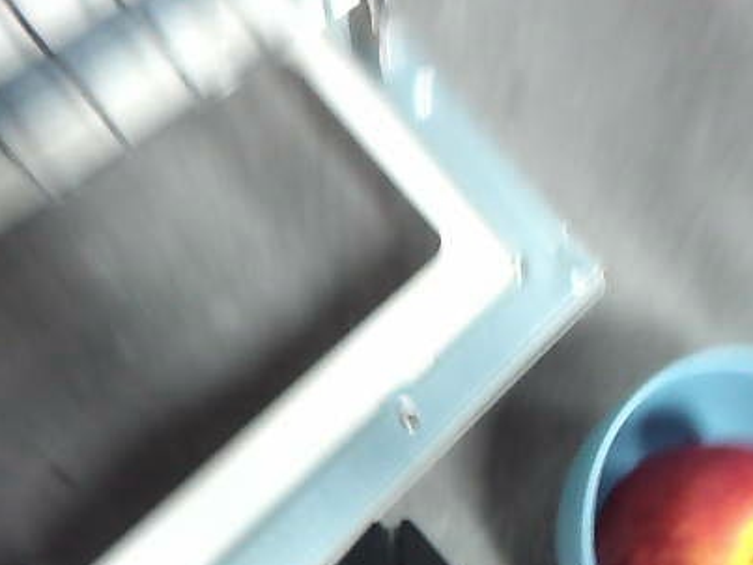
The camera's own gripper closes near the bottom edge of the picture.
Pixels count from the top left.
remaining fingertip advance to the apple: 0.11 m
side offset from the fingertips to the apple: right 0.10 m
